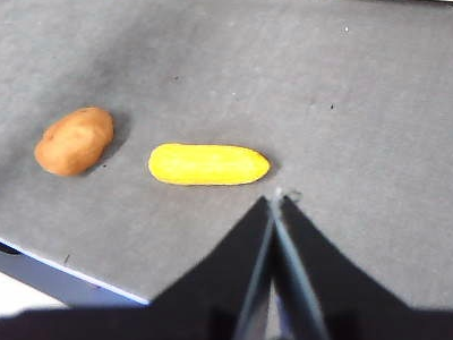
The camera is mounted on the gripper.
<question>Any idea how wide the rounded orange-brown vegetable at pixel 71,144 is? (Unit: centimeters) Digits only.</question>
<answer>6.6</answer>
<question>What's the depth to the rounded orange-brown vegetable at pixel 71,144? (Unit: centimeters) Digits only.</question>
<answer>57.8</answer>
